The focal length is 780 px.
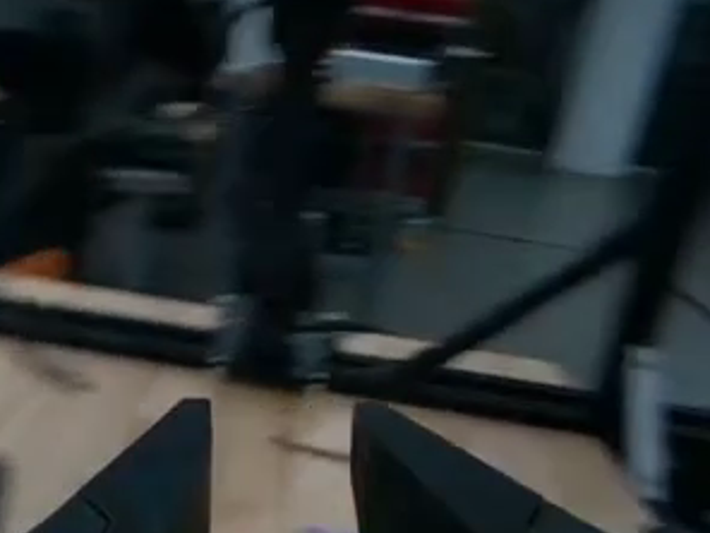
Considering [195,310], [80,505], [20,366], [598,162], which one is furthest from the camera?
[598,162]

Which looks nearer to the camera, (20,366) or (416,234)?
(20,366)

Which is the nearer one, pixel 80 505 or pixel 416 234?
pixel 80 505

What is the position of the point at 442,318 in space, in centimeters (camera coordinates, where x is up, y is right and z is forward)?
(-23.0, 36.9, 352.3)

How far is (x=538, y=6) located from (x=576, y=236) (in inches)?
70.61

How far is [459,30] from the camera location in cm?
470.2

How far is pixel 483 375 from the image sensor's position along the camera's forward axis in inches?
36.88

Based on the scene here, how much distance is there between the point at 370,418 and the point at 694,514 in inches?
36.24

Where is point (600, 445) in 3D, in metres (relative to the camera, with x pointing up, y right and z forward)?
(-0.191, 0.256, 0.869)

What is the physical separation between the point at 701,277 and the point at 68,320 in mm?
4684

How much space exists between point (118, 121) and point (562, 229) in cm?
514.3

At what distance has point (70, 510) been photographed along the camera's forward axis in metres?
0.07

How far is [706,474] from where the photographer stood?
0.90 m

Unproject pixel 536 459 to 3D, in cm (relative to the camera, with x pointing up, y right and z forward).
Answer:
(-19.4, 17.7, 80.9)

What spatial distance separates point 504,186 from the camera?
6030mm

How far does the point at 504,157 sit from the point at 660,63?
124.6 centimetres

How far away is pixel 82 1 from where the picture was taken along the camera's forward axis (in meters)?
0.36

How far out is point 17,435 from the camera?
2.112 feet

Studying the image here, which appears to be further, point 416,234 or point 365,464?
point 416,234

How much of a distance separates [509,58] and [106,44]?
588.1 cm

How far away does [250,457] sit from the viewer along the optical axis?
693 millimetres

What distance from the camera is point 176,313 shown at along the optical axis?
95.2 centimetres

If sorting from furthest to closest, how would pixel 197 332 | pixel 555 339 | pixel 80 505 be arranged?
pixel 555 339
pixel 197 332
pixel 80 505
